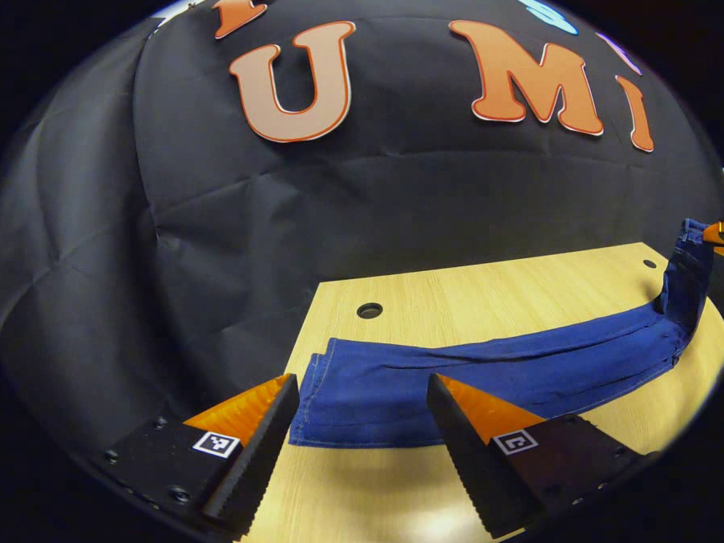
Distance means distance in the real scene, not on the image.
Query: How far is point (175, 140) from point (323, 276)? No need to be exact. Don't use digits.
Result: Fifty-six centimetres.
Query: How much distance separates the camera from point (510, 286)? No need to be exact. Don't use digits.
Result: Fifty-two centimetres.
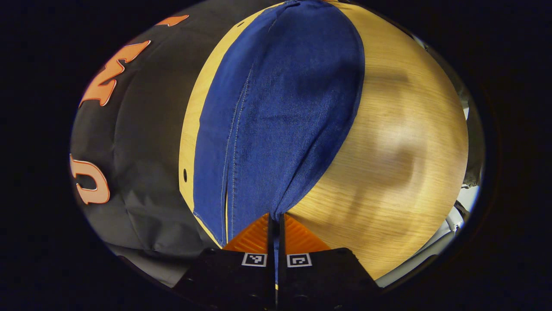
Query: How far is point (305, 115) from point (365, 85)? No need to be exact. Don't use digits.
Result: Seven centimetres.
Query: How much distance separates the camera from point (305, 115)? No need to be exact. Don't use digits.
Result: Thirteen centimetres.
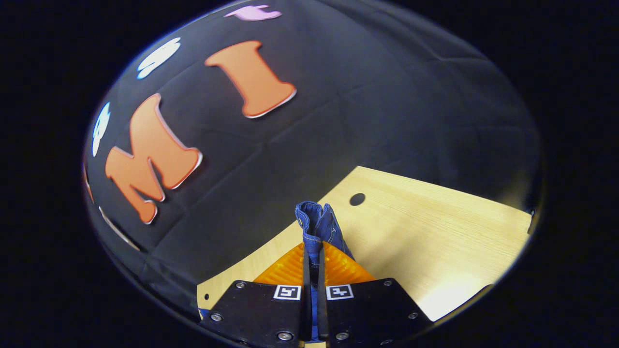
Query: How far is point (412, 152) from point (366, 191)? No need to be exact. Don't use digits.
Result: Twenty-nine centimetres.
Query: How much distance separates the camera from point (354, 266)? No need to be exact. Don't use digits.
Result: Ten centimetres.
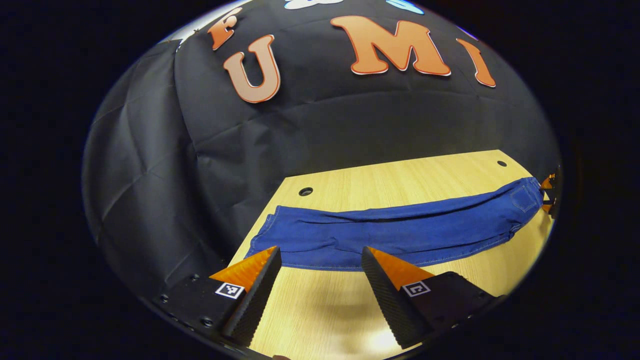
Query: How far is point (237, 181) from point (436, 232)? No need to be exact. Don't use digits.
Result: Eighty-one centimetres.
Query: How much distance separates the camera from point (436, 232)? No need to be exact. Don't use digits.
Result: Twenty-seven centimetres.
